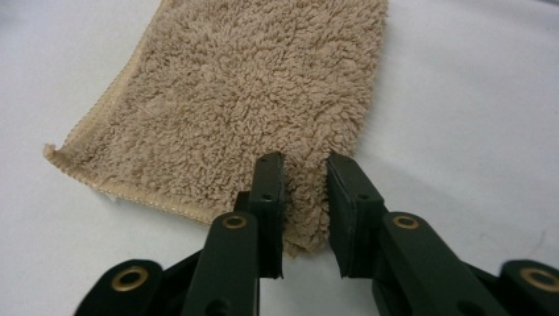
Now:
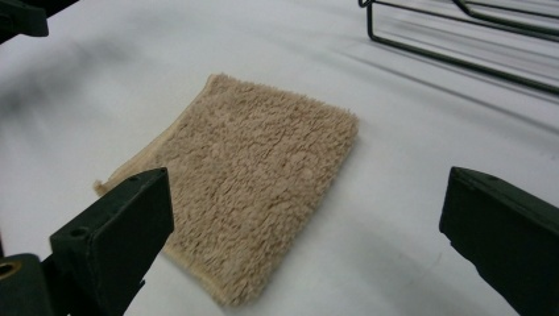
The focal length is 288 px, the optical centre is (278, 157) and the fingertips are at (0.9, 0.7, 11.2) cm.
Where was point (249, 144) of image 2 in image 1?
[253, 52]
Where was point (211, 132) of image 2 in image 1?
[193, 51]
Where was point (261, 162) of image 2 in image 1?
[277, 70]
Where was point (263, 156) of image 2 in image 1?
[277, 61]
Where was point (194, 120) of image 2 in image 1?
[163, 42]
